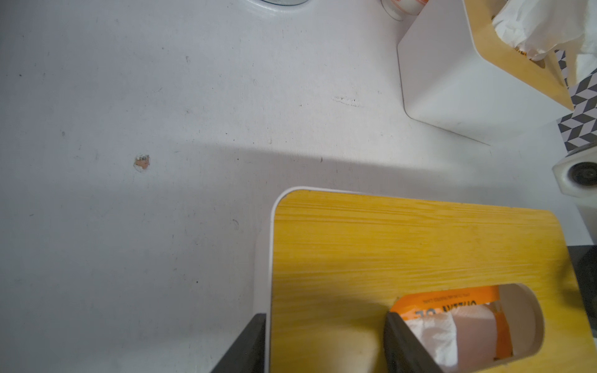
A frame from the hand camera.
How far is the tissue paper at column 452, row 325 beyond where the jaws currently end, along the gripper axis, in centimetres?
1.2 centimetres
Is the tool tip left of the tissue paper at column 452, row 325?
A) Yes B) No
A)
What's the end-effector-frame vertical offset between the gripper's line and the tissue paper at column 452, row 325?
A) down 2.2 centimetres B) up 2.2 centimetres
A)
